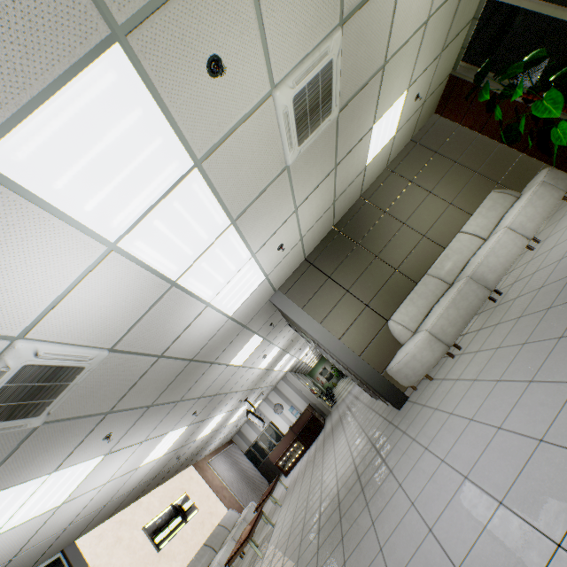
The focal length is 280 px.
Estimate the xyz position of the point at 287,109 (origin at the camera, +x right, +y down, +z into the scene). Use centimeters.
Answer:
(4, -175, 285)

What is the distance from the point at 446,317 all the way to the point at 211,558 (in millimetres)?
9403

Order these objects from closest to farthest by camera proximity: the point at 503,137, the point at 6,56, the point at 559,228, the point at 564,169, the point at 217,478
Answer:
the point at 6,56 → the point at 559,228 → the point at 503,137 → the point at 564,169 → the point at 217,478

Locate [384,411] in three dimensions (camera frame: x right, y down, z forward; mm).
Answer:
(2144, 2706, 5992)

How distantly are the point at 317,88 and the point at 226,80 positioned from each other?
1.23m

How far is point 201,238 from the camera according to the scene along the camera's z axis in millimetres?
3156

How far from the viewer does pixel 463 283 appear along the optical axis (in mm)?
4883

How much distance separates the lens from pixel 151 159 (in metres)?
2.14

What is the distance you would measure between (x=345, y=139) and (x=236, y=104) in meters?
2.45

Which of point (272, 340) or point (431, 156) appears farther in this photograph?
point (272, 340)

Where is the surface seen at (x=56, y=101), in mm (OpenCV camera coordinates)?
(-1217, -975, 1519)

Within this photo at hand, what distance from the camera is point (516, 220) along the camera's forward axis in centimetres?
507

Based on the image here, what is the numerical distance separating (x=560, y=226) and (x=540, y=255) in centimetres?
69

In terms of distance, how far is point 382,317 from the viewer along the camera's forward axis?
5742 mm

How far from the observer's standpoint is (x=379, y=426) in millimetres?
5547

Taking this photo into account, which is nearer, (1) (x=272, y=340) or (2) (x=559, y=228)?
(2) (x=559, y=228)

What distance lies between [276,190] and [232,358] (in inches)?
176

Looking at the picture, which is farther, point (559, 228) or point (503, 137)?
point (503, 137)

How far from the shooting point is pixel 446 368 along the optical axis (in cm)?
459

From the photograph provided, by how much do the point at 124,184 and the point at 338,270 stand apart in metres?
4.76

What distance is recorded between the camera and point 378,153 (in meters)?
5.82

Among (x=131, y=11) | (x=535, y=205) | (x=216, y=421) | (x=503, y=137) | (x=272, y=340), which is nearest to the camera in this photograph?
(x=131, y=11)

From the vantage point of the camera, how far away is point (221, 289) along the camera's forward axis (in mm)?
4281
